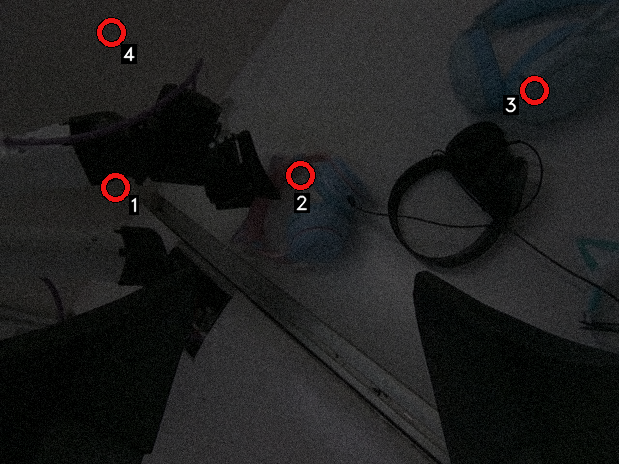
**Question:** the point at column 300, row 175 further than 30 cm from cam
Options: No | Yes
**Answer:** Yes

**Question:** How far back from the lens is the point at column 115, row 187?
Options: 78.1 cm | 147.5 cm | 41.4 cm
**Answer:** 78.1 cm

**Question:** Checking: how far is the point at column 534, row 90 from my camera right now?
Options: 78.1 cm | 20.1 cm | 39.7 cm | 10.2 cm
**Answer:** 39.7 cm

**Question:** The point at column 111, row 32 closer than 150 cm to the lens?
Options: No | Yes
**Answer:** Yes

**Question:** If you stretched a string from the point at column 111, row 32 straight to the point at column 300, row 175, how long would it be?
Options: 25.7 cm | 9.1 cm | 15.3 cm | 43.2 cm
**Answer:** 43.2 cm

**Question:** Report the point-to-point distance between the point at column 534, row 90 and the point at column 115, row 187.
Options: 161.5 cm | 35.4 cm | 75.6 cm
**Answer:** 75.6 cm

